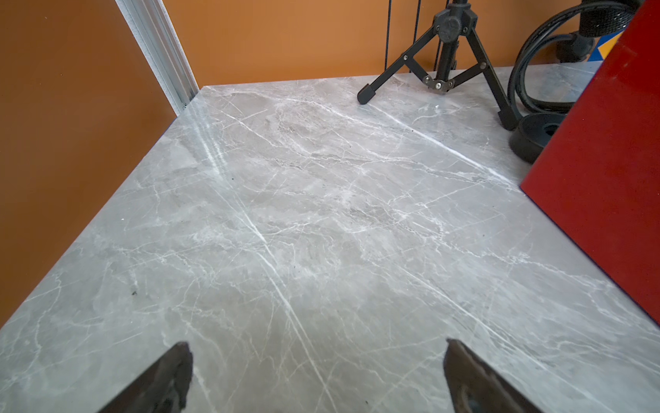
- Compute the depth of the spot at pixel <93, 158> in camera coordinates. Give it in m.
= 0.29
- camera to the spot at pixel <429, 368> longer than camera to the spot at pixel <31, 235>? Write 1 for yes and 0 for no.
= 0
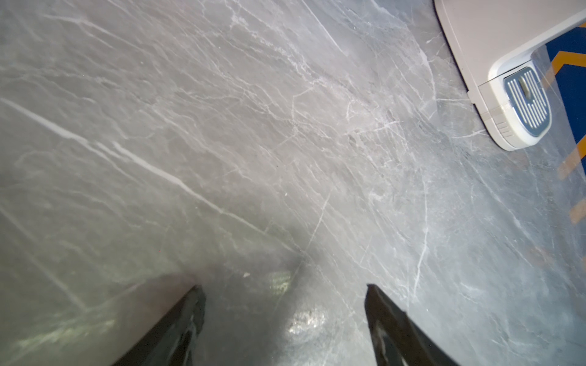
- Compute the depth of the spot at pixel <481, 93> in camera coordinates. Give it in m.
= 0.23
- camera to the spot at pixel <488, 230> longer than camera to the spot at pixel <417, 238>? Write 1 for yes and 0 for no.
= 1
